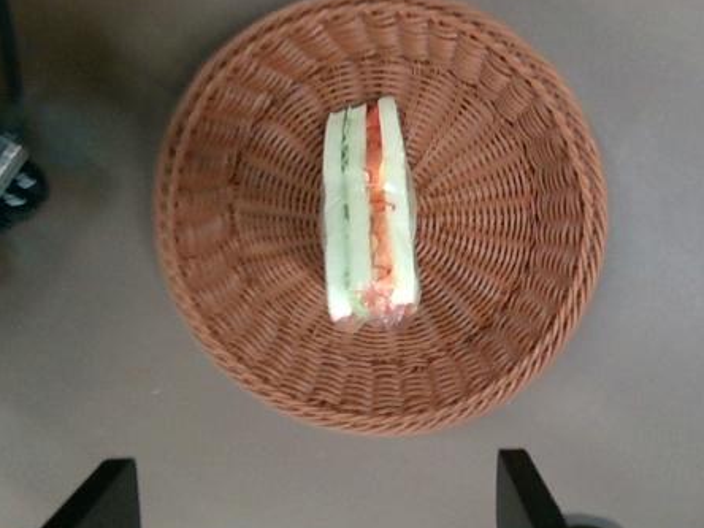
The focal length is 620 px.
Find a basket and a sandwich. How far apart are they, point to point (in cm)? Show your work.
Basket: pixel (516, 224), depth ≈ 43.7 cm
Sandwich: pixel (370, 216), depth ≈ 35.5 cm
Gap in the image plane ≈ 9.8 cm
Depth gap = 43.7 - 35.5 = 8.2 cm
Distance = sqrt(gap in the image plane^2 + depth gap^2) = sqrt(9.8^2 + 8.2^2) = 12.8 cm
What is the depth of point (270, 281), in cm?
45.4
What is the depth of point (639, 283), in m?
0.46
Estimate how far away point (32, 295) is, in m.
0.48
